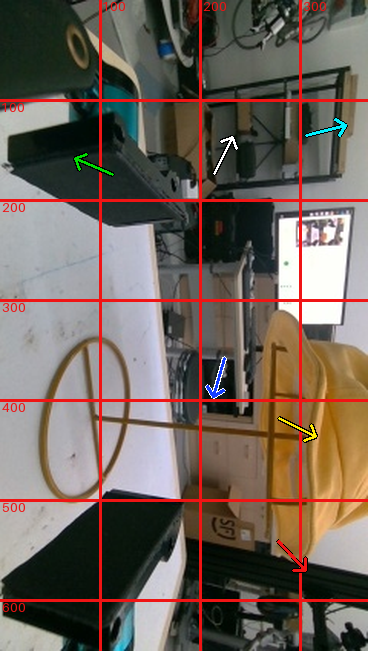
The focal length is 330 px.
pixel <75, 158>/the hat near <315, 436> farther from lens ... hat near <315, 436>
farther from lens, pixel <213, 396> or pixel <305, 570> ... pixel <213, 396>
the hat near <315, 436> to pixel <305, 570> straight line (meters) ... 1.5
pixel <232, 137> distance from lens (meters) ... 2.9
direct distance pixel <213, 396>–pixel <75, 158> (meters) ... 3.0
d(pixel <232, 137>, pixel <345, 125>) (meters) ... 0.9
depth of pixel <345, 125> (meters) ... 2.5
